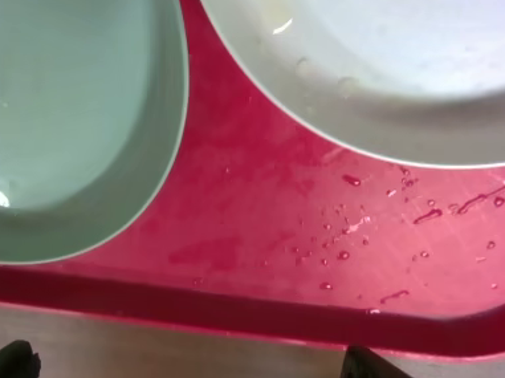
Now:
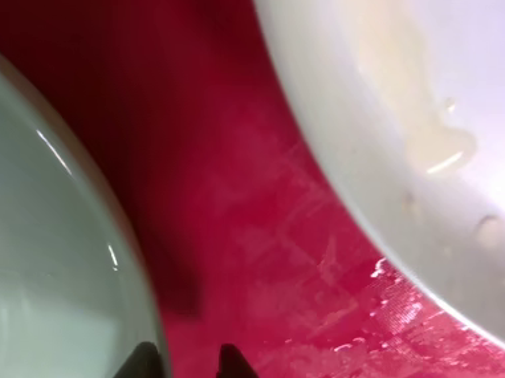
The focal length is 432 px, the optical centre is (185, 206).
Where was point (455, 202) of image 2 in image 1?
[286, 48]
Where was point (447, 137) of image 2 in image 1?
[282, 9]
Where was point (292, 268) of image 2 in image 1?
[203, 91]
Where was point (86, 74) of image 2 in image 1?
out of view
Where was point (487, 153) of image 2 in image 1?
[303, 20]
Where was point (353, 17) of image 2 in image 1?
out of view
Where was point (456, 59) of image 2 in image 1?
out of view
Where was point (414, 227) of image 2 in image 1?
[259, 55]
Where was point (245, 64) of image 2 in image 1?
out of view
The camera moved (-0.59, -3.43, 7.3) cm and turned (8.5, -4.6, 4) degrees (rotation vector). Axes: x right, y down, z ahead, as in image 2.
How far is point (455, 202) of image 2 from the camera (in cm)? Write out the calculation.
In image 1: (286, 48)
Lens distortion: small
Corrected for the turn = (286, 48) rotated by (-8.5, 4.6, -4) degrees = (309, 107)
Disparity in x = 309 − 455 = -146 px
Pixels from centre = 309 − 185 = 124 px
Depth = (focal length × move right − pixels from centre × move ahead) ÷ disparity = (432 × (-0.59) − 124 × 7.3) ÷ (-146) = (-254.88 − 905.2) ÷ (-146) = -1160.08 ÷ (-146) = 7.9 cm
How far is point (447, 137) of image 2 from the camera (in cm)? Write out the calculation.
In image 1: (282, 9)
Lens distortion: small
Corrected for the turn = (282, 9) rotated by (-8.5, 4.6, -4) degrees = (301, 72)
Disparity in x = 301 − 447 = -146 px
Pixels from centre = 301 − 185 = 116 px
Depth = (focal length × move right − pixels from centre × move ahead) ÷ disparity = (432 × (-0.59) − 116 × 7.3) ÷ (-146) = (-254.88 − 846.8) ÷ (-146) = -1101.68 ÷ (-146) = 7.5 cm
